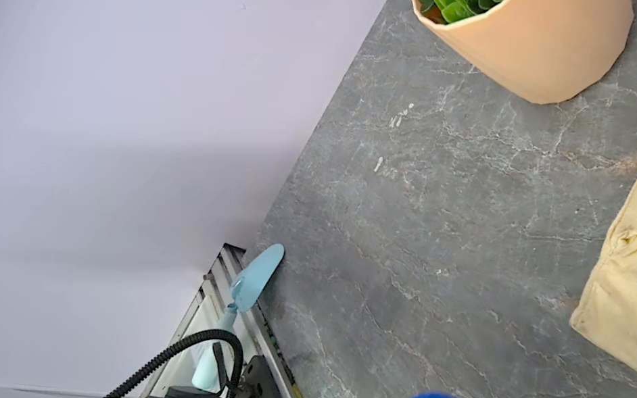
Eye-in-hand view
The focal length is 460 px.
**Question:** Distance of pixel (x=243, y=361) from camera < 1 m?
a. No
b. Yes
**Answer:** b.

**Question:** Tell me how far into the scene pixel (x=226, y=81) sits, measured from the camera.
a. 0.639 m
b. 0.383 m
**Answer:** a.

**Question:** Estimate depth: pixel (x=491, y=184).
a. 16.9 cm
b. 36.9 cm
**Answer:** b.

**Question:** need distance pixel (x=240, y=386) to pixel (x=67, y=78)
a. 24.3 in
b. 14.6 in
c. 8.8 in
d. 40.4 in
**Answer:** b.

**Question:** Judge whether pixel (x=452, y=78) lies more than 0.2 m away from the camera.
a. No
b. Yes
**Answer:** b.

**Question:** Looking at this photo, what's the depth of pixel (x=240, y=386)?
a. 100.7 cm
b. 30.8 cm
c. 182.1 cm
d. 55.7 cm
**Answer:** d.

